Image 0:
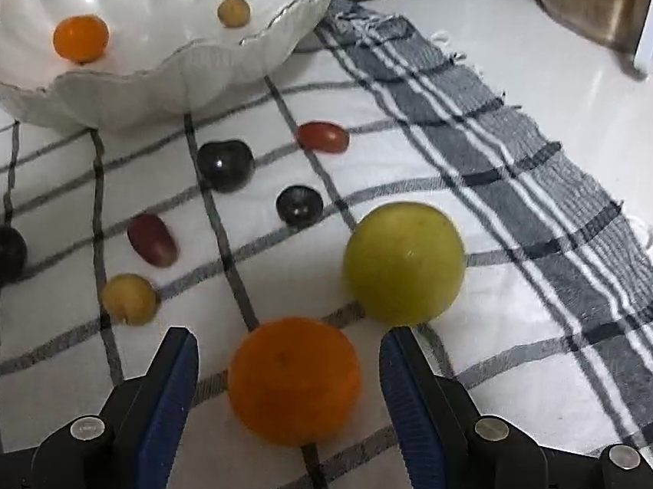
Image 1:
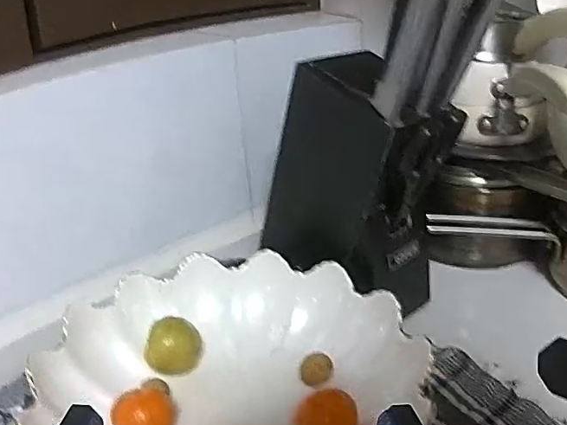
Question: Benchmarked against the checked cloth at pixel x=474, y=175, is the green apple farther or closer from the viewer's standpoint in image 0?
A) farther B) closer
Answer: B

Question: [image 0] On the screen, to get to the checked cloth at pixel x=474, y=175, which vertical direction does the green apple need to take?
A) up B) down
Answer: A

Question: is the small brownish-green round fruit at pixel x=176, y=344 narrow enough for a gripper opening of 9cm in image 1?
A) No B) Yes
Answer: B

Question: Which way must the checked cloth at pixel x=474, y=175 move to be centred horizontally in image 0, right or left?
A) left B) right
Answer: A

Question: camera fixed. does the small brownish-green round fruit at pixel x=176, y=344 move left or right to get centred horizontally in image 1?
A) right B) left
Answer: A

